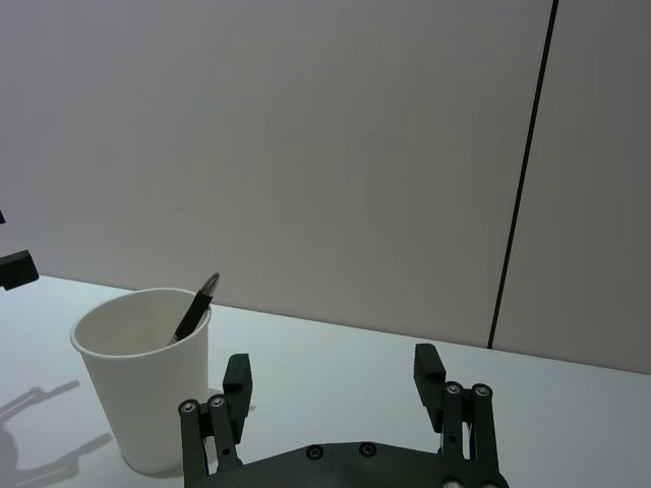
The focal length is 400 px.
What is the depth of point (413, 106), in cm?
35.1
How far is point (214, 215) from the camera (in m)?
0.450
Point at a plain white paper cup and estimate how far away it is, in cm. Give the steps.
Pixel: (140, 375)
Opposite edges: (100, 402), (206, 355)
Apparent size = √((206 - 100)² + (402 - 355)²) = 116 px
Actual size ≈ 7.2 cm
Depth = focal length × actual size / apparent size = 400 × 7.2 / 116 = 24.8 cm
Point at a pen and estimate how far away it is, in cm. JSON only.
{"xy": [201, 300], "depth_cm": 27.4}
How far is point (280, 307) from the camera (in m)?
0.472
